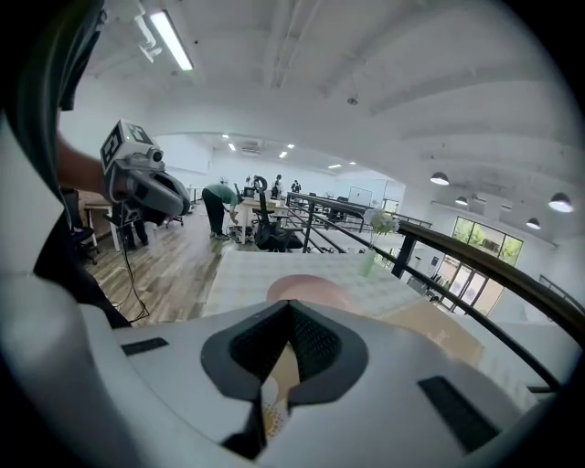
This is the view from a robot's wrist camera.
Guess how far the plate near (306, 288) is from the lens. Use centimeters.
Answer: 42.0cm
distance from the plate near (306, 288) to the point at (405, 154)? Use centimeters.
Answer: 491.7cm
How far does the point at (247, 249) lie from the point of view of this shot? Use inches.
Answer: 91.9in
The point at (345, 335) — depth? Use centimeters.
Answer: 5.9cm
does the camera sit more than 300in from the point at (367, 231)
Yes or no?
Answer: no
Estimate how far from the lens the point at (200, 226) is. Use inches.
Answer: 119.0in
